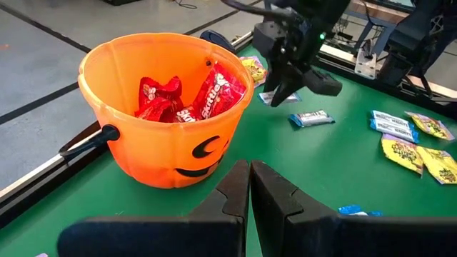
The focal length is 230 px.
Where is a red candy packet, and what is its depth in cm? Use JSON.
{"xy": [223, 90], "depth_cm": 28.9}
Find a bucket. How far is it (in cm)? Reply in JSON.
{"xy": [168, 153], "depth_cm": 21.4}
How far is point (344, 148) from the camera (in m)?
0.40
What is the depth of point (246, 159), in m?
0.35
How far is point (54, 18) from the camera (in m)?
2.43
